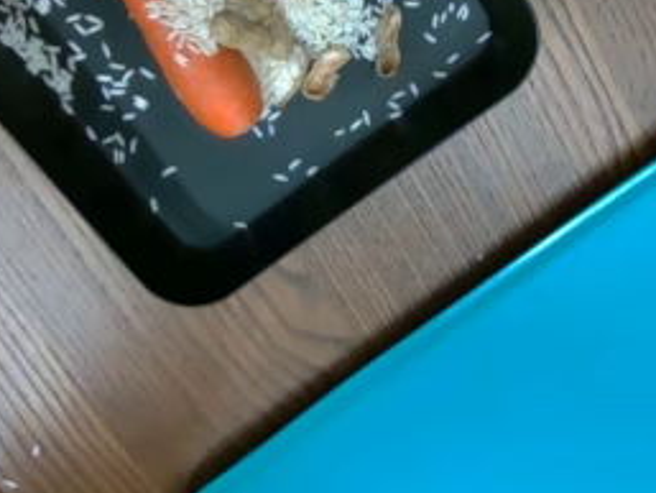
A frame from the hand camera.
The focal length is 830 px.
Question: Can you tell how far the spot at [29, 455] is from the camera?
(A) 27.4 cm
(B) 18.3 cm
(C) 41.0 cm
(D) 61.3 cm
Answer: C

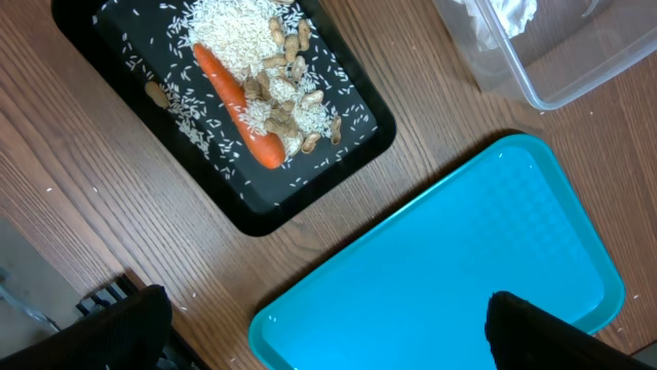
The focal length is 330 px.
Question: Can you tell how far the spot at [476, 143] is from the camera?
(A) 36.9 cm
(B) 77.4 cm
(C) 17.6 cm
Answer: A

